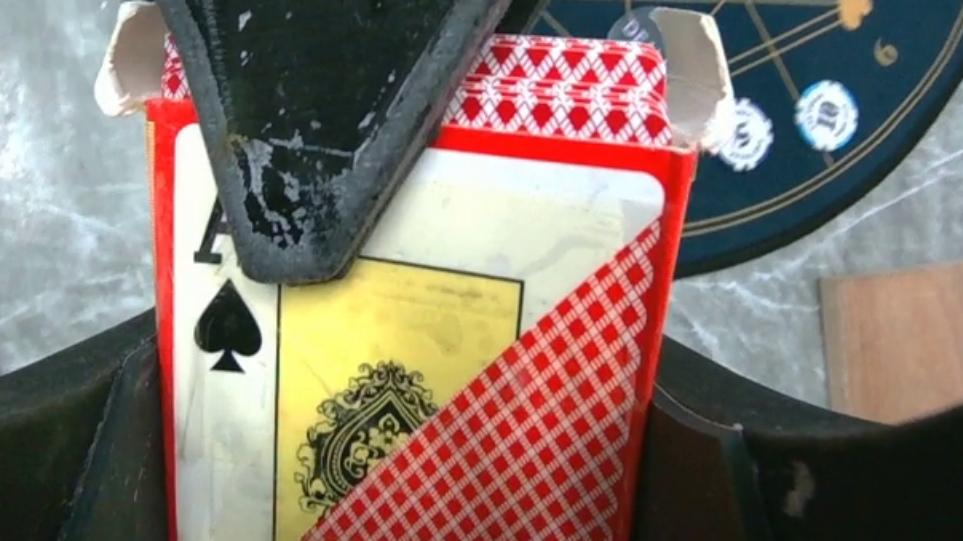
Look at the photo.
Question: how far do I still have to push forward to be even with the wooden board at column 955, row 331
(A) 5.7 centimetres (B) 2.8 centimetres (C) 11.8 centimetres
Answer: (C) 11.8 centimetres

Question: In order to align with the wooden board at column 955, row 331, should the arm translate left or right?
(A) left (B) right
Answer: (B) right

